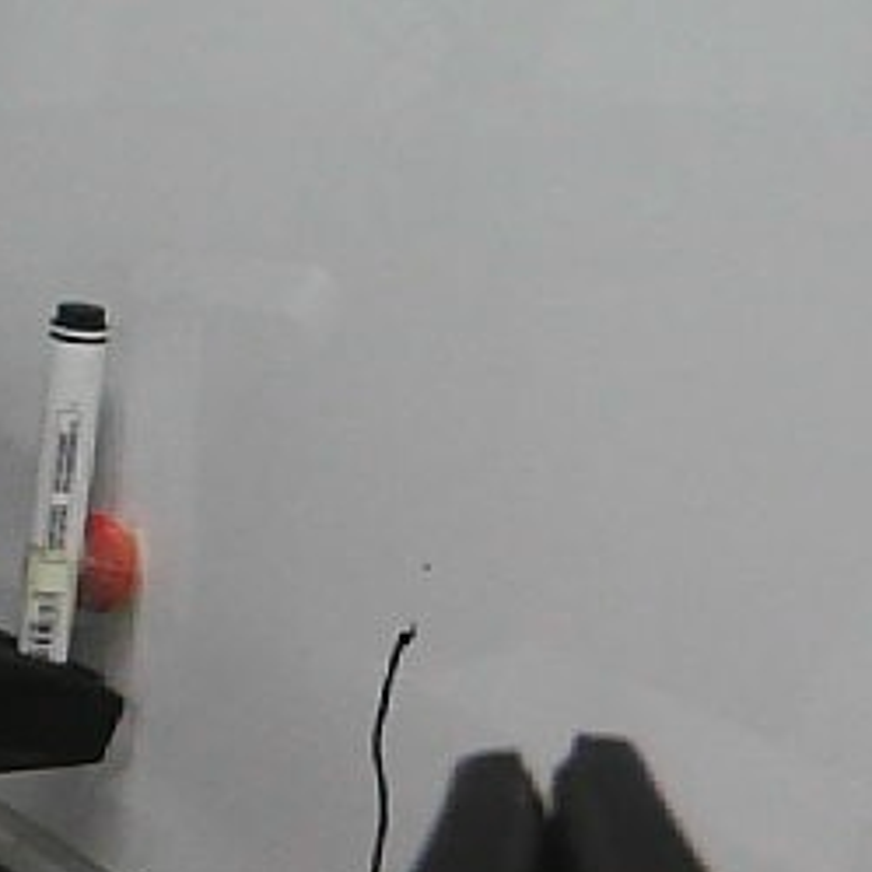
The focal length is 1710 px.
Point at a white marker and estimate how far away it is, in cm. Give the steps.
Pixel: (78, 323)
Endpoints: (45, 659), (81, 308)
Size in pixels = √((81 - 45)² + (659 - 308)²) = 353 px
Real size ≈ 10.0 cm
Distance = focal length · real size / size in pixels = 1710 · 10.0 / 353 = 48.4 cm
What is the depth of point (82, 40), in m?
0.474
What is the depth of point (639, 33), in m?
0.362
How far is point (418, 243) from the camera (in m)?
0.409
